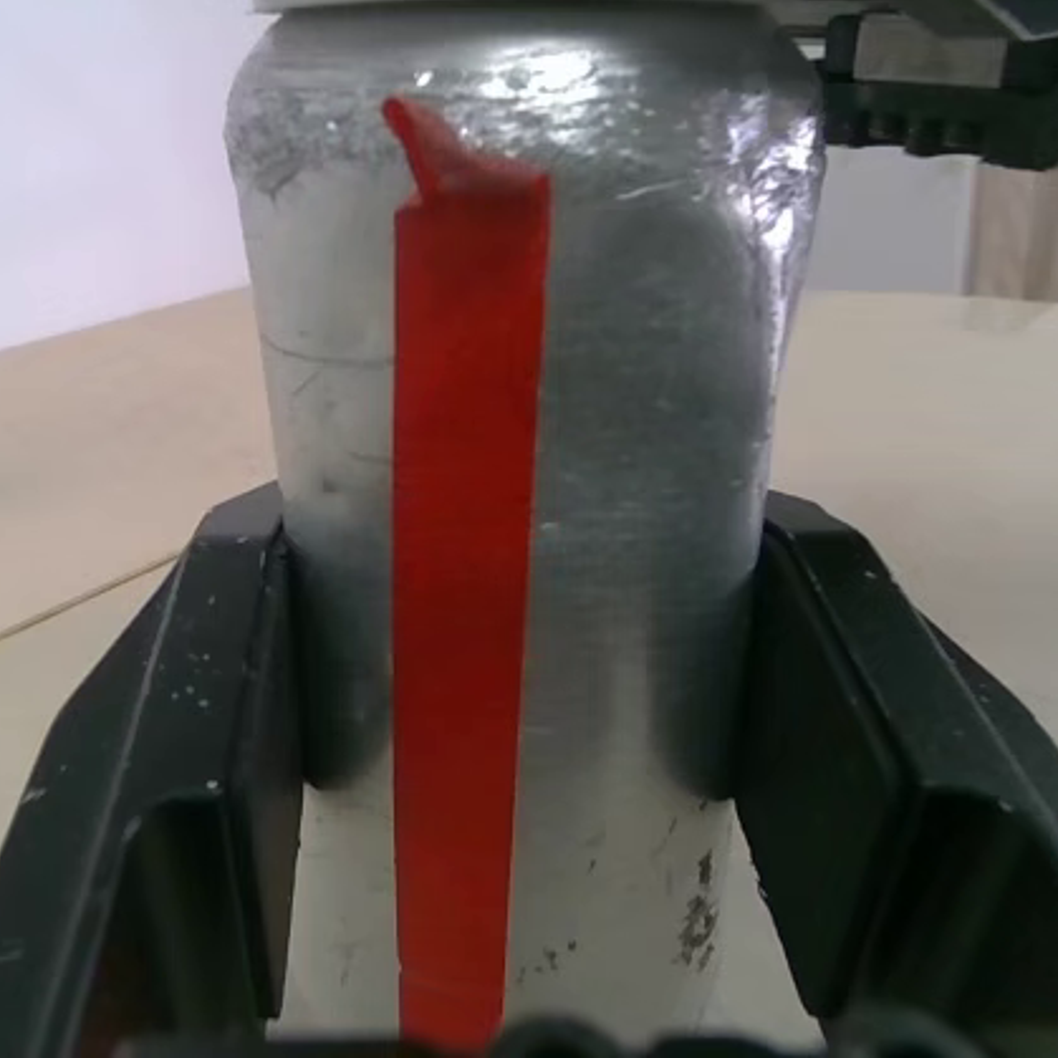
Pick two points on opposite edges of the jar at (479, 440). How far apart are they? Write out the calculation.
Real size ≈ 3.6 cm
Endpoints: (277, 453), (771, 423)
Size in pixels = √((771 − 277)² + (453 − 423)²) = 495 px
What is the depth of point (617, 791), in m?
0.077
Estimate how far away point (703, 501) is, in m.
0.069
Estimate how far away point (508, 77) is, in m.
0.060
